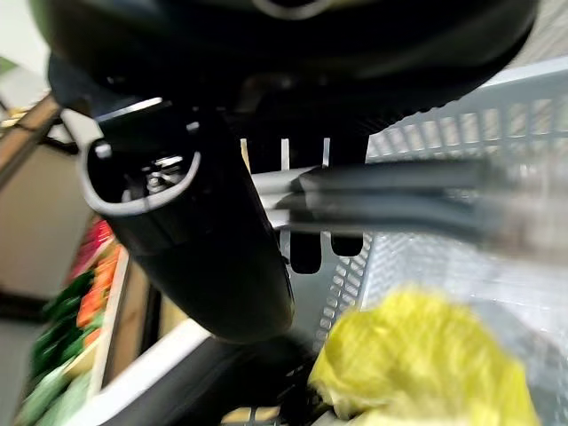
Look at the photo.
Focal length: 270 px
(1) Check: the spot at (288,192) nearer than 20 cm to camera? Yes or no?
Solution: yes
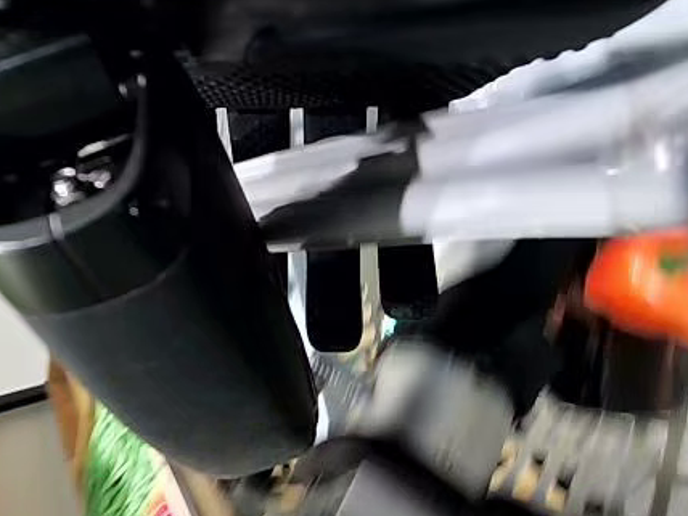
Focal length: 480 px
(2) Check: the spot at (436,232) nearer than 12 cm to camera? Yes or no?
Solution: yes
